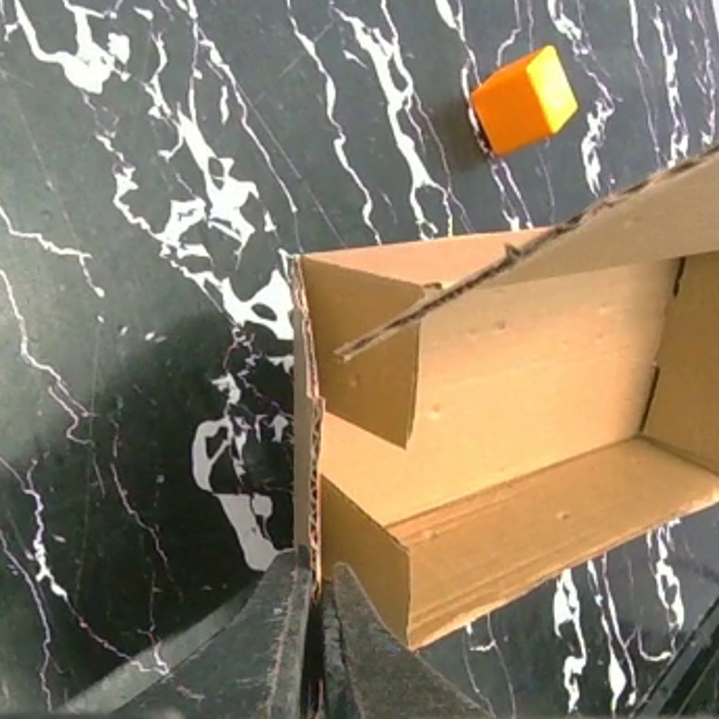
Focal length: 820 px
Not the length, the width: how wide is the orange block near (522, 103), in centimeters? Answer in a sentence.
The breadth of the orange block near (522, 103) is about 3.8 cm.
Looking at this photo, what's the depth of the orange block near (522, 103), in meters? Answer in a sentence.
The orange block near (522, 103) has a depth from the camera of 0.327 m.
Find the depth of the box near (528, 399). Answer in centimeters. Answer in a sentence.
The distance from the camera to the box near (528, 399) is 26.6 cm.
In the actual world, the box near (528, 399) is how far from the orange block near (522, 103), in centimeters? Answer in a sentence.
Measured in 3D, the distance from the box near (528, 399) to the orange block near (522, 103) is 14.0 cm.
